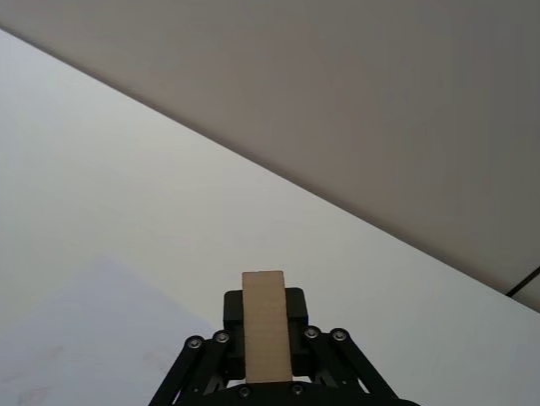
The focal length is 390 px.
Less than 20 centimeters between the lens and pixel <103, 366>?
No.
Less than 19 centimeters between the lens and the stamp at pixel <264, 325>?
Yes.
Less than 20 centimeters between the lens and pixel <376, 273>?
No.
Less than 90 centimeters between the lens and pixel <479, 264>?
Yes.
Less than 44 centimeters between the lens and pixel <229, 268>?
Yes.
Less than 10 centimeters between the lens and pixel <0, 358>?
No.
